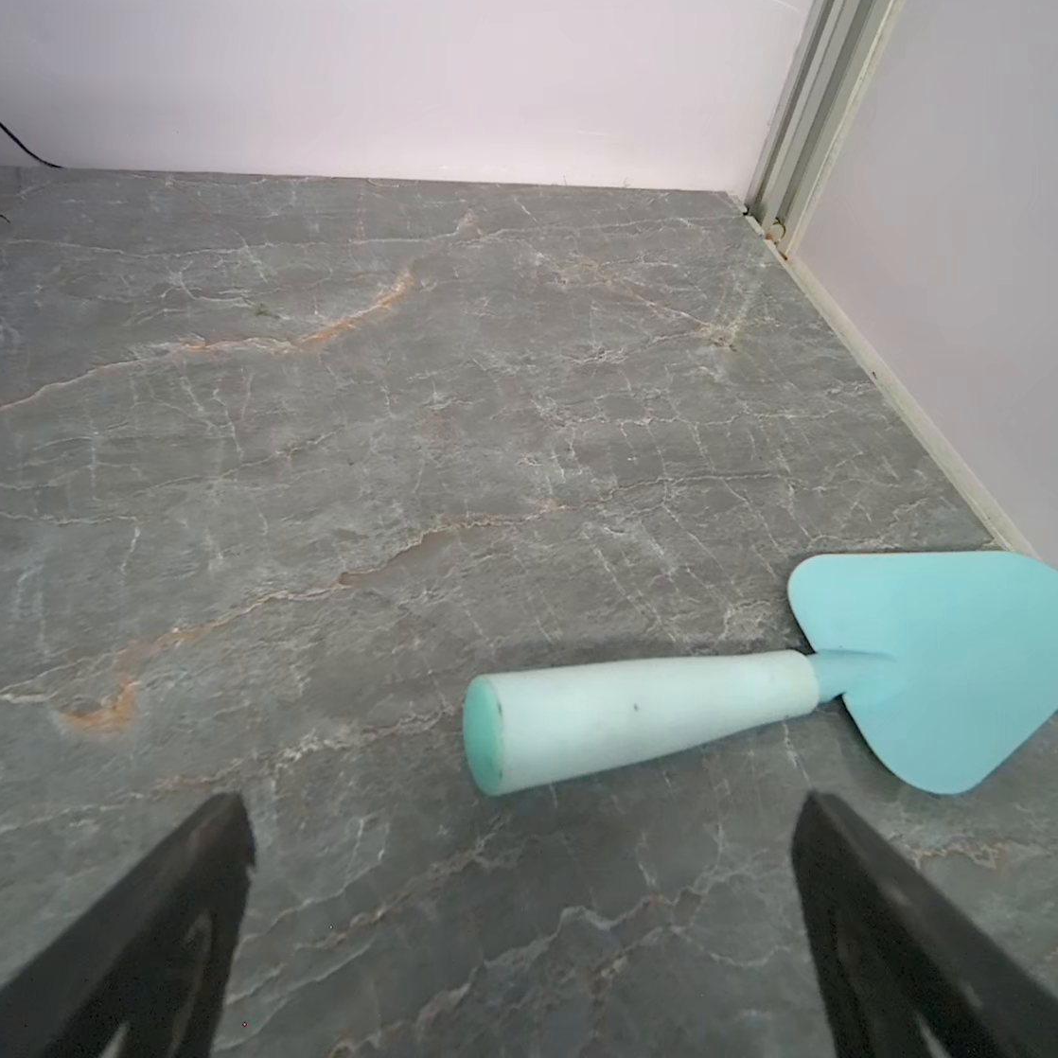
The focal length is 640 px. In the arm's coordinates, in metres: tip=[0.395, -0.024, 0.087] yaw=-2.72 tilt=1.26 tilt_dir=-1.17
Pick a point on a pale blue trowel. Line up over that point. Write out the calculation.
Pale blue trowel: pixel (958, 642)
Spot straight below the gripper: (495, 951)
Error right in the picture ≈ 0.144 m
Error up in the picture ≈ 0.079 m
Picture right, in the arm's axes = (cos(yaw), sin(yaw)) = (cos(-2.72), sin(-2.72)) = (-0.912, -0.409)
Picture up, in the arm's axes = (-sin(yaw), cos(yaw)) = (0.409, -0.912)
Move = error right · picture right + error up · picture up = 0.144 · (-0.912, -0.409) + 0.079 · (0.409, -0.912) = (-0.099, -0.131) m
New position = tip + move = (0.395, -0.024) + (-0.099, -0.131) = (0.296, -0.155) m
Distance to move = √((-0.099)² + (-0.131)²) = 0.164 m
Already lined up (within 0.02 m)? 0.164 ≥ 0.02, so no
